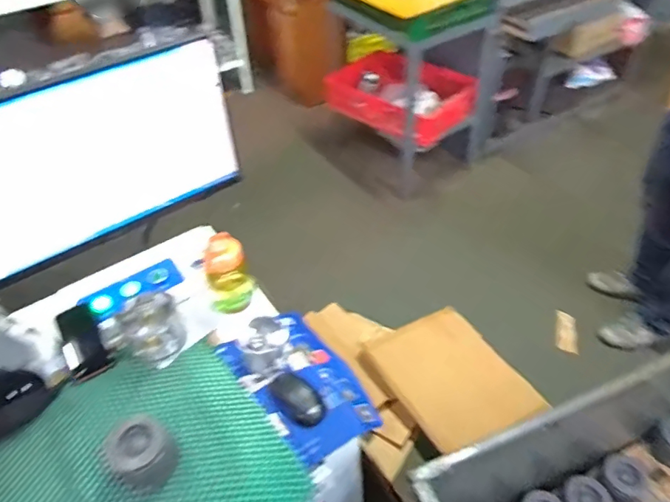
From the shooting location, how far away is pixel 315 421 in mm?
837

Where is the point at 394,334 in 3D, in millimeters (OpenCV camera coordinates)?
(223, 313, 1870)

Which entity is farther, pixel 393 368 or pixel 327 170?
pixel 327 170

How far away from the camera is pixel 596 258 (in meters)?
2.070

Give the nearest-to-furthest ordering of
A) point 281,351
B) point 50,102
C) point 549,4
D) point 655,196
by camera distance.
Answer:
point 50,102
point 281,351
point 655,196
point 549,4

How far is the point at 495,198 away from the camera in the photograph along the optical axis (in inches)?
91.52

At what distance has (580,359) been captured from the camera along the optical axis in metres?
2.036

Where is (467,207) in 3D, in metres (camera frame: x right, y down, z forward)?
(0.631, -0.206, 2.376)

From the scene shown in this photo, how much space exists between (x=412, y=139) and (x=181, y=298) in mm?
1585

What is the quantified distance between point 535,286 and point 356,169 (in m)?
1.006

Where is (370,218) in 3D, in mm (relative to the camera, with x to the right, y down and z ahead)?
(174, -162, 2439)

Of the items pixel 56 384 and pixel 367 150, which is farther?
pixel 367 150

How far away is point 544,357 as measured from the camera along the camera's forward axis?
85.11 inches

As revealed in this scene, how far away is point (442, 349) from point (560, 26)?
1.685 meters

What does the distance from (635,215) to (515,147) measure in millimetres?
733

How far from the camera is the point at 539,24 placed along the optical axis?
86.97 inches

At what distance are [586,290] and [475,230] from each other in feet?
1.772

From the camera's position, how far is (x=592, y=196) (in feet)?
6.885

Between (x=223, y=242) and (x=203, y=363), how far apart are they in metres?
0.231

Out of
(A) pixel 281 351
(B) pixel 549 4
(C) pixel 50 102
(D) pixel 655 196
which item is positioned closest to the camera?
(C) pixel 50 102

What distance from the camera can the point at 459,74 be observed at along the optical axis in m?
2.228

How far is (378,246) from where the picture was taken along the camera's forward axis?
2406mm

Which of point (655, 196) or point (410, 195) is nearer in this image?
point (655, 196)
